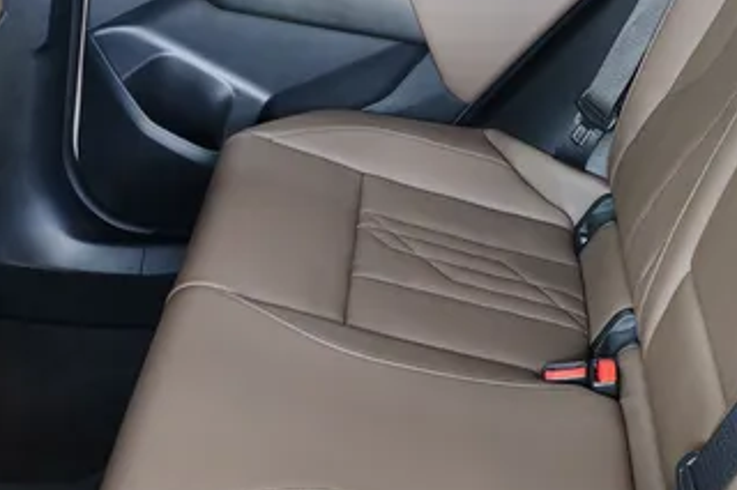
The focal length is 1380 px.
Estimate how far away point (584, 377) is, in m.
1.437
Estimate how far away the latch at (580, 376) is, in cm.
145.8
